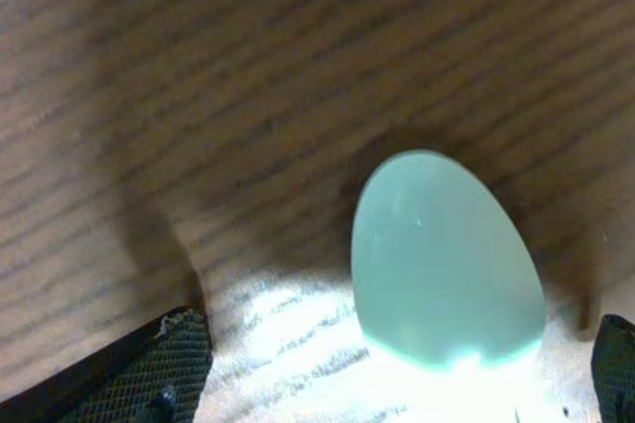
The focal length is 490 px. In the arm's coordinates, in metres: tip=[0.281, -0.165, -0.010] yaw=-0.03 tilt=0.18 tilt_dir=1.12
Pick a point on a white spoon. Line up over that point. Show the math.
White spoon: pixel (446, 258)
Spot straight below the gripper: (391, 352)
Error right in the picture: about 0.008 m
Error up in the picture: about 0.021 m
Picture right, in the arm's axes = (cos(yaw), sin(yaw)) = (cos(-0.03), sin(-0.03)) = (1.000, -0.030)
Picture up, in the arm's axes = (-sin(yaw), cos(yaw)) = (0.030, 1.000)
Move = error right * picture right + error up * picture up = 0.008 * (1.000, -0.030) + 0.021 * (0.030, 1.000) = (0.009, 0.021) m
Goal = tip + move = (0.281, -0.165) + (0.009, 0.021) = (0.290, -0.144) m
Length of the move = sqrt(0.009^2 + 0.021^2) = 0.023 m
Lined up to begin with (within 0.02 m)? 0.023 >= 0.02, so no
